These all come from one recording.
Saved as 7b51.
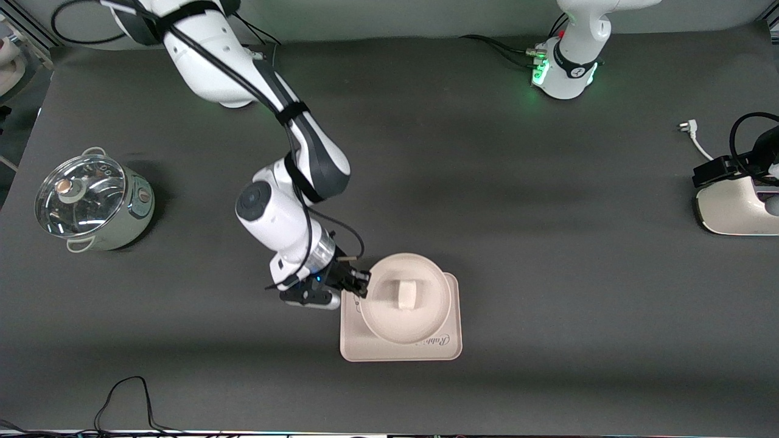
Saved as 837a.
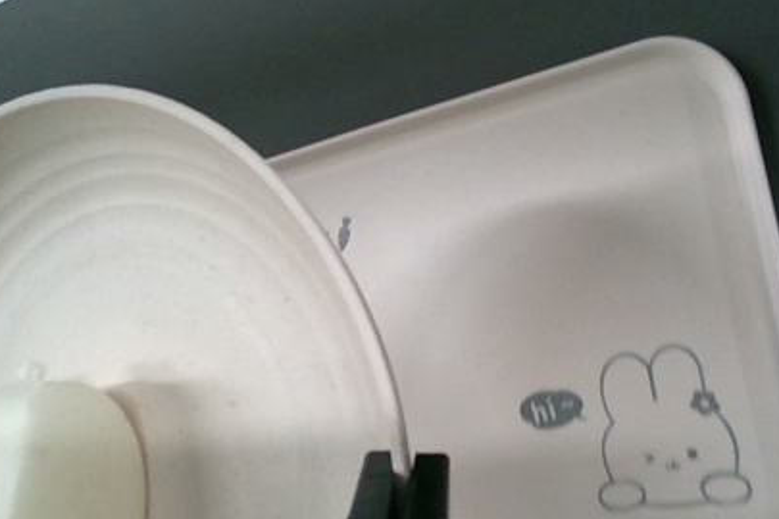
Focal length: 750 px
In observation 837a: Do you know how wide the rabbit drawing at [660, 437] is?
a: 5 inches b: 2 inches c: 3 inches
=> b
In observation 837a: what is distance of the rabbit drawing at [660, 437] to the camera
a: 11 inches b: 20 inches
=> a
